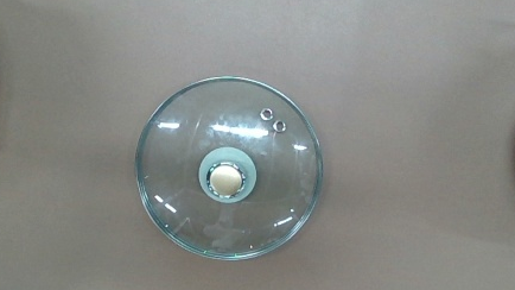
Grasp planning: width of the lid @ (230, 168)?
Around 23.8 centimeters.
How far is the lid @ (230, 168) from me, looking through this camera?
Around 54.1 centimeters.
